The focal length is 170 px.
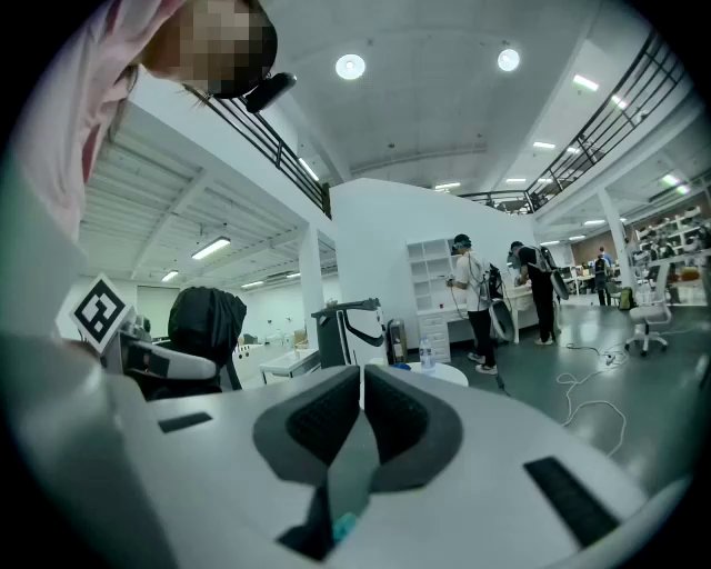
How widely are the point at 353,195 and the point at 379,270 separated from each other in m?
1.700

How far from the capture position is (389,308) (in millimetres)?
2918

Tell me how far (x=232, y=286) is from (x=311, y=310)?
5002mm

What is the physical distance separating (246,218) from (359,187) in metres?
2.266

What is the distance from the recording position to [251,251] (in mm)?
3248

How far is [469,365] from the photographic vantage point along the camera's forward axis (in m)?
1.867

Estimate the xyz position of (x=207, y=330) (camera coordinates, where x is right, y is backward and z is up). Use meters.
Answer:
(-0.176, -0.151, -0.055)

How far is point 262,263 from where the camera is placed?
14.611ft

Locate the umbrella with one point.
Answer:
(207, 323)

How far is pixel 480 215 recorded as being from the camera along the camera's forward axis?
2.585 meters

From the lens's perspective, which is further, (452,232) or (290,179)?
(452,232)

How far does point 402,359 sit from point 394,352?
0.468 ft

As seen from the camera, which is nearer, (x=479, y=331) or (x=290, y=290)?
(x=479, y=331)

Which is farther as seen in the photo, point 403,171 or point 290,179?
point 403,171

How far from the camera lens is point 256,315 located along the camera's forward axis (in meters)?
5.985

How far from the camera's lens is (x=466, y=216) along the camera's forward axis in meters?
2.655

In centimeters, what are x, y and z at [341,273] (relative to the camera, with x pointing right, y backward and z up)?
(-34.7, -323.0, 17.6)

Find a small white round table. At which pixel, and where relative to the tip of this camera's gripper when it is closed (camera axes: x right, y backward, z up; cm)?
[446,373], offset (44.2, -62.6, -40.6)

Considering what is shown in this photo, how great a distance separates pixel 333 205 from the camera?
338.5 centimetres
